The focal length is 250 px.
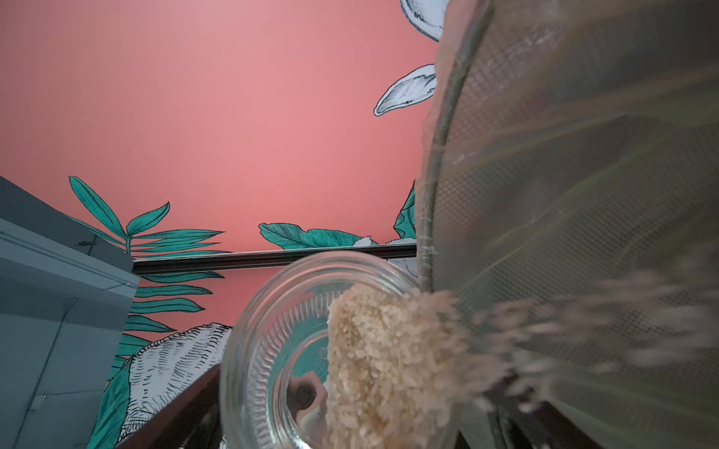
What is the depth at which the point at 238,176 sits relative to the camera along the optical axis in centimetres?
47.0

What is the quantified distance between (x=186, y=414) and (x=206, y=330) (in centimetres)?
72.2

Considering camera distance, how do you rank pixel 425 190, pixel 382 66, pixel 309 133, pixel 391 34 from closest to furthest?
pixel 425 190, pixel 391 34, pixel 382 66, pixel 309 133

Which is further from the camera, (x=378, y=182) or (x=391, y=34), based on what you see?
(x=378, y=182)

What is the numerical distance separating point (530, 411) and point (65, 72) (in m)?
0.519

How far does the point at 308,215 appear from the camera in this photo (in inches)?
23.34

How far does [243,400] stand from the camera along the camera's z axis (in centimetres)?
8.4

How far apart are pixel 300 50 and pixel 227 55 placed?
0.284ft

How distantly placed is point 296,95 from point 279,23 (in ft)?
0.264

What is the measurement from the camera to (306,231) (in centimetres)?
65.4

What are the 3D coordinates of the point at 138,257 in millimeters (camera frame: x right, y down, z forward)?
(-610, 70, 704)

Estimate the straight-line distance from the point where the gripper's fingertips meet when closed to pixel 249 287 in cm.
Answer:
70.2

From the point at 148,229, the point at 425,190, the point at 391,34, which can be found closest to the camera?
the point at 425,190

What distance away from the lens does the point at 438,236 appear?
17.4cm

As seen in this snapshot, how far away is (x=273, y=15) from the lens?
0.263 metres

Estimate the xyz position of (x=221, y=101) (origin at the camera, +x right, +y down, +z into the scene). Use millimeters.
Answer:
(-184, -165, 344)

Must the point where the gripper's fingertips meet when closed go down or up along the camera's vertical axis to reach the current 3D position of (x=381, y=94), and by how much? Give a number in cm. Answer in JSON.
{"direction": "up", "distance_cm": 22.3}

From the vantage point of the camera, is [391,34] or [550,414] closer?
[550,414]

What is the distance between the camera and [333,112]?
1.195 feet

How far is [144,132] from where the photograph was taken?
380 mm

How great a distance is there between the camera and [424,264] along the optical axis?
18.4cm

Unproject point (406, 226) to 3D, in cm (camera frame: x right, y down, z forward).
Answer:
(13.3, -1.1, 66.1)

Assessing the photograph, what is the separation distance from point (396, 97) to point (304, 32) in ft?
0.442

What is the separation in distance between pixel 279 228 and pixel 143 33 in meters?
0.414

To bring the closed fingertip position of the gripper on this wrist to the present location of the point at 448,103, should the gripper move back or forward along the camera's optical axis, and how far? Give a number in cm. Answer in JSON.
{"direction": "forward", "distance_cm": 3.6}

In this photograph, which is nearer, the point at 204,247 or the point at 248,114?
the point at 248,114

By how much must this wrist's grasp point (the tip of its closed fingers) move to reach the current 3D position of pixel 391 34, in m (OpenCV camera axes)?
(0.039, -0.254, 0.184)
